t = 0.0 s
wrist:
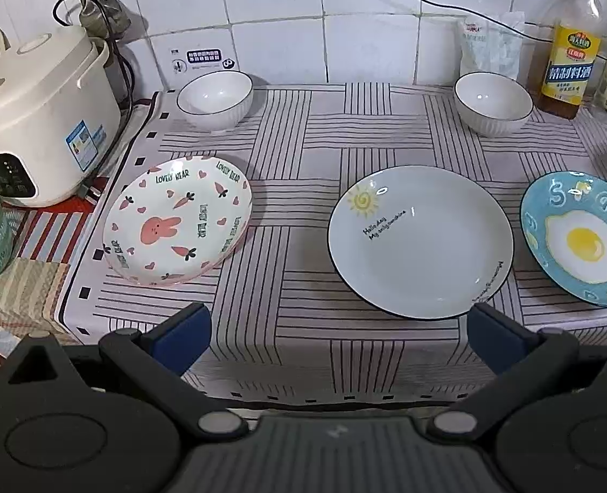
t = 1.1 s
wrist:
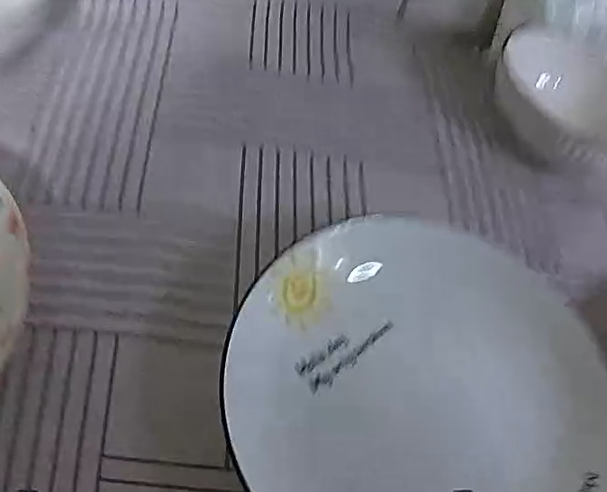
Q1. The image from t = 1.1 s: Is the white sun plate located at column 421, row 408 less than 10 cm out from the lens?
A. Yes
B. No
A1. B.

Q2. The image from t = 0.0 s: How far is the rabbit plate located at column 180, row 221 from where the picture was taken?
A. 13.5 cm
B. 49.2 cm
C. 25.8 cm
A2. B.

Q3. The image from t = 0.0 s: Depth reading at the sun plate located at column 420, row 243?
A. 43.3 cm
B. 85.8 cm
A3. A.

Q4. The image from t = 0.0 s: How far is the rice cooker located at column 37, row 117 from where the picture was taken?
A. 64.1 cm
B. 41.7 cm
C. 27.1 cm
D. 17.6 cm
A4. B.

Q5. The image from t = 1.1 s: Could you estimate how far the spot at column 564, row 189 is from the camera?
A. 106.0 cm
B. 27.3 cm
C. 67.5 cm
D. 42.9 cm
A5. D.

